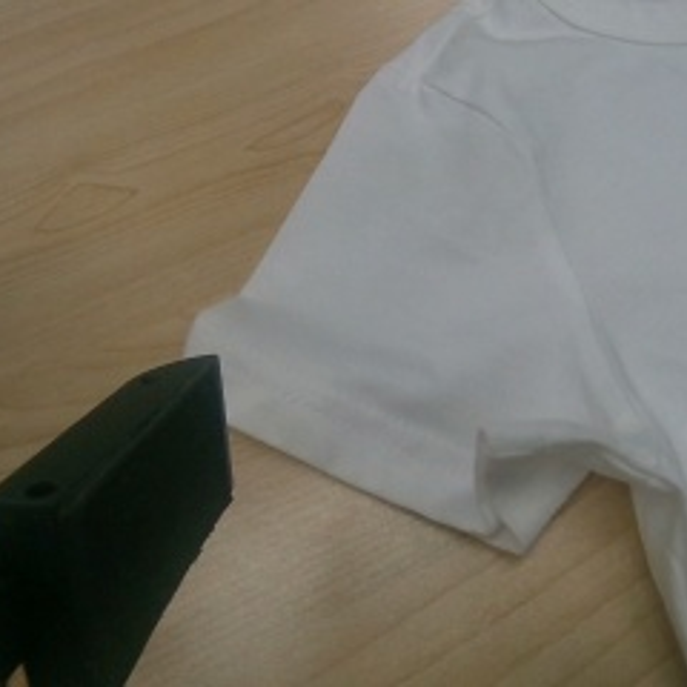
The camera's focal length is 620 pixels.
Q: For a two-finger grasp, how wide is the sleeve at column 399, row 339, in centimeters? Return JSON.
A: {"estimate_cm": 10.7}
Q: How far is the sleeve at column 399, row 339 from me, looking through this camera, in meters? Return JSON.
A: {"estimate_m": 0.176}
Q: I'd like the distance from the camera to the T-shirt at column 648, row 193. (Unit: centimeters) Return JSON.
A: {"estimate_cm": 19.9}
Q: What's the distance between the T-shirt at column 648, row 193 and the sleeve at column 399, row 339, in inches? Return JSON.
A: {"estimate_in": 3.7}
